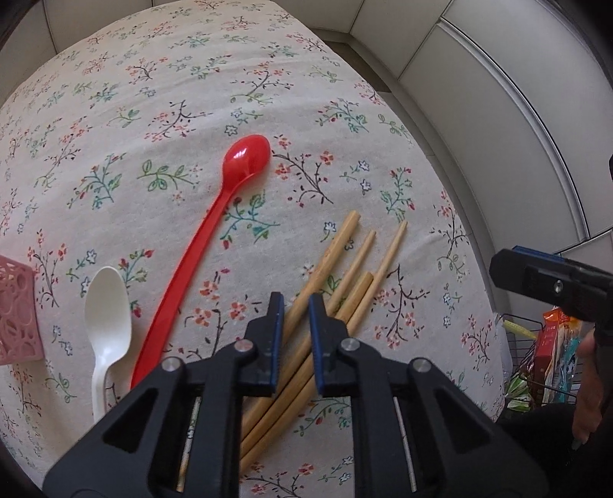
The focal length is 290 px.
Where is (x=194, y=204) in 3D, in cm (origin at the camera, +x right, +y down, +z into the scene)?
(-6.0, -2.2, 13.1)

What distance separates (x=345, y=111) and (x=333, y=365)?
0.634 feet

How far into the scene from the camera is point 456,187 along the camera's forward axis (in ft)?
2.05

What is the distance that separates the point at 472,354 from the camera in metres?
0.14

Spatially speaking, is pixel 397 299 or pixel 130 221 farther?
pixel 397 299

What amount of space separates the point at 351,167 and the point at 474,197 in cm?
62.9

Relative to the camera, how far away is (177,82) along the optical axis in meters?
0.16

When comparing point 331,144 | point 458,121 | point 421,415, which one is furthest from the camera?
point 458,121

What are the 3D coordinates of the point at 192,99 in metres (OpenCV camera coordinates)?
(-0.086, -0.118, 0.157)

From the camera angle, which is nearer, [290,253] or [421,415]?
[421,415]

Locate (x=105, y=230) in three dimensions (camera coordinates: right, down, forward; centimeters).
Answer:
(-11.8, -0.7, 11.2)

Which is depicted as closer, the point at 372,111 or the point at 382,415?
the point at 382,415

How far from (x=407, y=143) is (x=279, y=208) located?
0.14 metres

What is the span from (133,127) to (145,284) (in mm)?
125

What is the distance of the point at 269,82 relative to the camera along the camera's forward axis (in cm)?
17.8

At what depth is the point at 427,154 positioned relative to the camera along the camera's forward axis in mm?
666

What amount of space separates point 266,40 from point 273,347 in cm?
30.6

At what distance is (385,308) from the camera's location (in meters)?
0.14

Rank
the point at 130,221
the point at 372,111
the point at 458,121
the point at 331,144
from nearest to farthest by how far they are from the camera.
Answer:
the point at 130,221 → the point at 331,144 → the point at 372,111 → the point at 458,121

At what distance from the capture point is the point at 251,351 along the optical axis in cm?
6.8

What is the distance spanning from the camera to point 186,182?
0.438 ft

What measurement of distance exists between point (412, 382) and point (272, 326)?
0.05 m

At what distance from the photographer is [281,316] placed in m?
0.09
